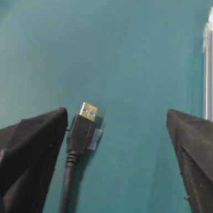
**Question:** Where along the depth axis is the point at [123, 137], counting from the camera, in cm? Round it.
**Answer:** About 25 cm

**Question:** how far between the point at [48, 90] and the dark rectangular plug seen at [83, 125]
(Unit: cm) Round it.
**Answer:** About 5 cm

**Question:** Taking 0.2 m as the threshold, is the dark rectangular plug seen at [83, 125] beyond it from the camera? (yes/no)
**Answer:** Yes

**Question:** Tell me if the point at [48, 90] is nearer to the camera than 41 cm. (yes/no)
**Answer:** Yes

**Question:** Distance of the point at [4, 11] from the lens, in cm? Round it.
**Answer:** About 32 cm

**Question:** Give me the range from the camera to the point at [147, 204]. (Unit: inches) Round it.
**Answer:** About 9 in

